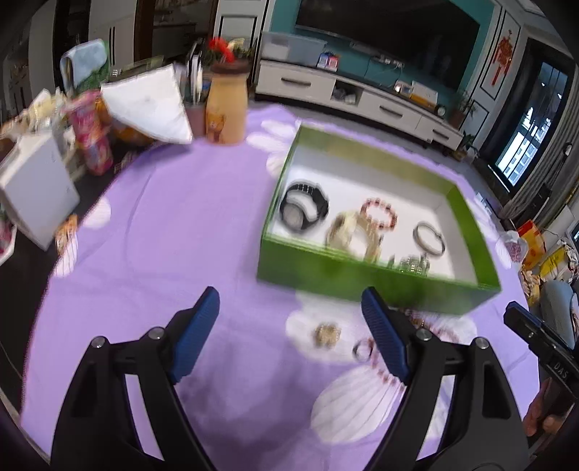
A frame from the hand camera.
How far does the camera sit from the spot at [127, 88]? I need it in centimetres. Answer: 25.4 centimetres
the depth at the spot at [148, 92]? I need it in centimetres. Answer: 27.6 centimetres
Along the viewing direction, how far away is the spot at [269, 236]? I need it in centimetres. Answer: 15.2 centimetres
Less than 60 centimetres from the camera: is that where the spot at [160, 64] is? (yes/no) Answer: yes
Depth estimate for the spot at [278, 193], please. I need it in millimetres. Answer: 197 millimetres
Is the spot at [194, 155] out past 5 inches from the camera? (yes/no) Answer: yes
